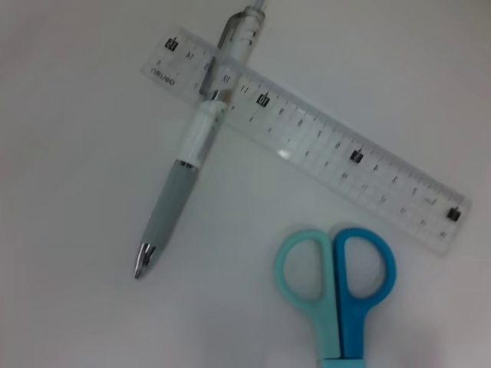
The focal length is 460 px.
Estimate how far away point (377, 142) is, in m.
0.216
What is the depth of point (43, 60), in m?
0.230
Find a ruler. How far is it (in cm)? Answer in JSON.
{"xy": [326, 149], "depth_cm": 21.4}
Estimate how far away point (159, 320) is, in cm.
20.4
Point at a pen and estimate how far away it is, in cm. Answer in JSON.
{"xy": [242, 27], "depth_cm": 22.4}
